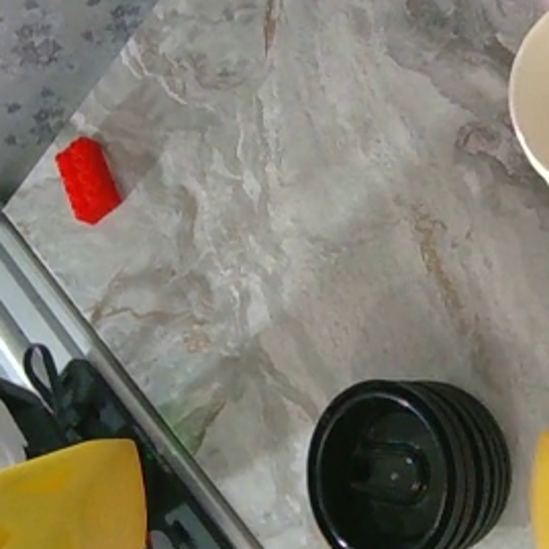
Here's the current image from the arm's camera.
Q1. Which side of the red block near <86, 180> do I nudge, left or right, so it ends up farther from the middle of the image?
a: left b: right
A1. b

Q2. If this photo were flipped top-to-bottom, on which side of centre would the red block near <86, 180> be: left or right?
a: left b: right
A2. a

